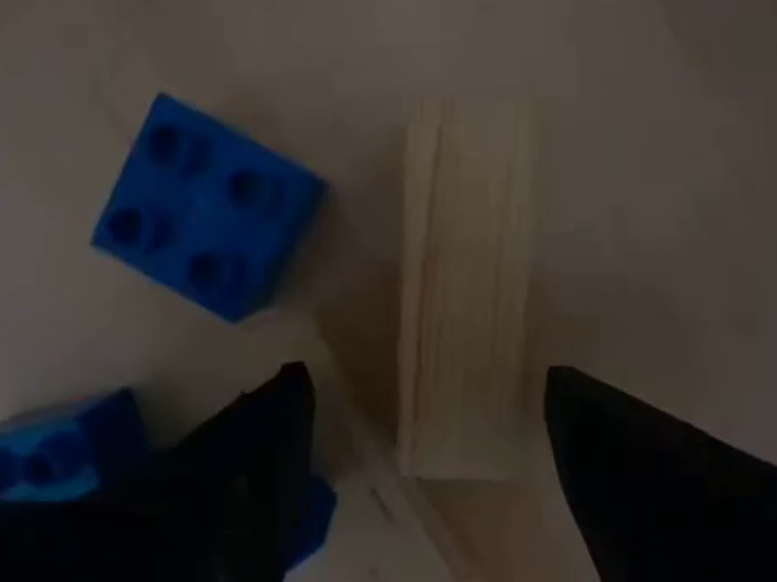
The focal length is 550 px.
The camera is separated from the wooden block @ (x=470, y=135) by 11.1 centimetres.
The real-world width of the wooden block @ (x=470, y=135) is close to 2.6 centimetres.
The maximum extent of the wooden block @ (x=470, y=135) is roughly 8.0 centimetres.
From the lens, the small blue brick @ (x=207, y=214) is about 10.1 centimetres away.
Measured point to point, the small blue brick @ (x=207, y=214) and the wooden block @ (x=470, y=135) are 5.4 centimetres apart.
